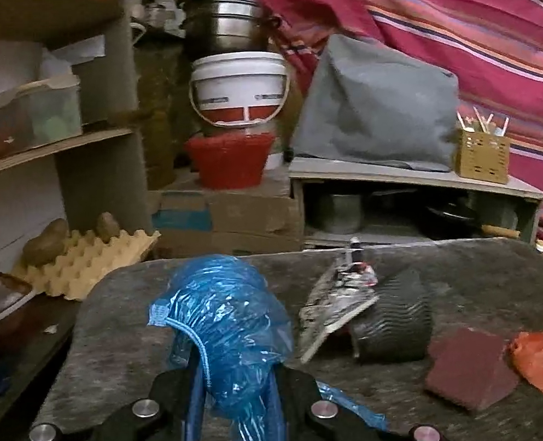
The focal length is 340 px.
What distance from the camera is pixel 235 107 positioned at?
95.7 centimetres

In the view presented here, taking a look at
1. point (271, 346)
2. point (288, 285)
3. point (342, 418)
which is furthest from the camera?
point (288, 285)

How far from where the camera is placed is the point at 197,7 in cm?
88.0

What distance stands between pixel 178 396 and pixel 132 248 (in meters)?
0.689

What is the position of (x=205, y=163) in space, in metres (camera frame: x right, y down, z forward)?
(-0.161, -0.145, 0.822)

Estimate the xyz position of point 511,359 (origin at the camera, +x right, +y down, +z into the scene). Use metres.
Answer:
(0.249, 0.128, 0.258)

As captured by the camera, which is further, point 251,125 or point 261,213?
point 251,125

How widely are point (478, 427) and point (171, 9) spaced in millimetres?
1346

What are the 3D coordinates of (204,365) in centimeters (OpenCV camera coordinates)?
(-2.0, 4.3, 9.3)

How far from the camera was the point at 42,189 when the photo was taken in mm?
711

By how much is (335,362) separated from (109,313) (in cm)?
26.6

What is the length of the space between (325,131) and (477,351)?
848 mm

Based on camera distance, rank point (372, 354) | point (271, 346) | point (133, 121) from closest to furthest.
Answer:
point (271, 346), point (372, 354), point (133, 121)

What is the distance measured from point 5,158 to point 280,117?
84.1cm

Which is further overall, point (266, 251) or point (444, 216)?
point (444, 216)

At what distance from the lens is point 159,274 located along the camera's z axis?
436 millimetres

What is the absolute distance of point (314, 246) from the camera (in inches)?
36.83

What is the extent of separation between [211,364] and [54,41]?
2.904 feet

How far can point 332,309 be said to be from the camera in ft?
0.925

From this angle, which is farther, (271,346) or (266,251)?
(266,251)

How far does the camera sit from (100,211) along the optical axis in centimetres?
78.9

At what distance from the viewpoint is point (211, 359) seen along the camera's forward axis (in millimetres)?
97

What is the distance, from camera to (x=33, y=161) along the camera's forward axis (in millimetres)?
678
